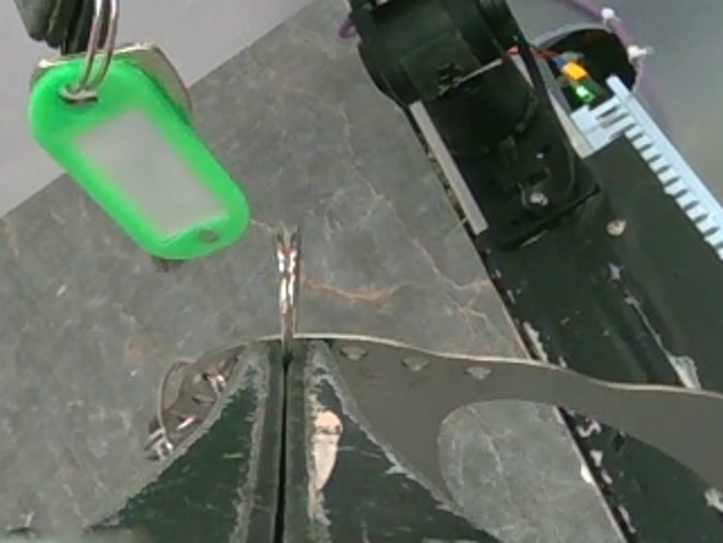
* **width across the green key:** 2.1 centimeters
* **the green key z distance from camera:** 15.6 centimeters
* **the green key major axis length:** 4.0 centimeters
